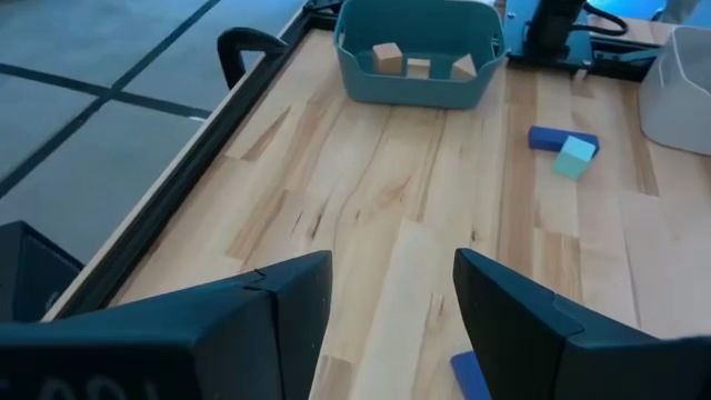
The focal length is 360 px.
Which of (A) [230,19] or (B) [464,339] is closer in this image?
(B) [464,339]

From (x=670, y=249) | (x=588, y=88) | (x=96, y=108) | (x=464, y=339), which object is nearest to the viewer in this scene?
(x=464, y=339)

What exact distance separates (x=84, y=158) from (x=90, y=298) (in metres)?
1.597

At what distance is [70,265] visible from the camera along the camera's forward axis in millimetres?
781

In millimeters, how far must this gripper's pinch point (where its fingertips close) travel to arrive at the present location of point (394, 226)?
257

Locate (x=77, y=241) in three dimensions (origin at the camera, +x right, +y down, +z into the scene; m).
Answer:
(-1.033, 0.139, 1.305)

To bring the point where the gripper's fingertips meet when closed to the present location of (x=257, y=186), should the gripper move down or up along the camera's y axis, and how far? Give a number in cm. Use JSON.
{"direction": "up", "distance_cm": 3.8}

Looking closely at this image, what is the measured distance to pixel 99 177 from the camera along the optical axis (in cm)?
148.6

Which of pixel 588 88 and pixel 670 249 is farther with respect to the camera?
pixel 588 88

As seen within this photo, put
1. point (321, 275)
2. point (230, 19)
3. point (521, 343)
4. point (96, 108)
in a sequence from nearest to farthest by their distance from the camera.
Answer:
point (521, 343) < point (321, 275) < point (96, 108) < point (230, 19)

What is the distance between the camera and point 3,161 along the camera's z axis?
154.1 centimetres

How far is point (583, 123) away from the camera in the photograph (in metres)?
0.456

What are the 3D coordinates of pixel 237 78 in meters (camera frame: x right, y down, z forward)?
(-0.185, -0.190, 0.543)

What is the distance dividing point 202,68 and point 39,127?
0.798 metres

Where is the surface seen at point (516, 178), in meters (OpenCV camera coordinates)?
(0.176, -0.028, 0.402)

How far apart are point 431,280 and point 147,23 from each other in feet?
8.603

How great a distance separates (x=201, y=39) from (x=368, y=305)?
2289 millimetres

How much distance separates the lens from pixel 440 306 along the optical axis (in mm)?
316

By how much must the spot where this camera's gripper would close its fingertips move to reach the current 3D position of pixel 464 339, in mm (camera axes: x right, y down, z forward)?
(78, 94, 190)

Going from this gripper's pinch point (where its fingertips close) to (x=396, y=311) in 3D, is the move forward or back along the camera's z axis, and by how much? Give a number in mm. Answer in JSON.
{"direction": "forward", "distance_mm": 204}

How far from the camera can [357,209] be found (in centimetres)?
37.7

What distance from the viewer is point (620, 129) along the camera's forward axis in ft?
1.478

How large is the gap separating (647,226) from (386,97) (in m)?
0.320

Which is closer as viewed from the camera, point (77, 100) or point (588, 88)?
point (588, 88)

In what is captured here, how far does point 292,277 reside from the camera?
0.077 metres

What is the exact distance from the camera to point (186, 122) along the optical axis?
1677 millimetres

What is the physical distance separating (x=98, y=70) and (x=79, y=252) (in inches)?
46.75
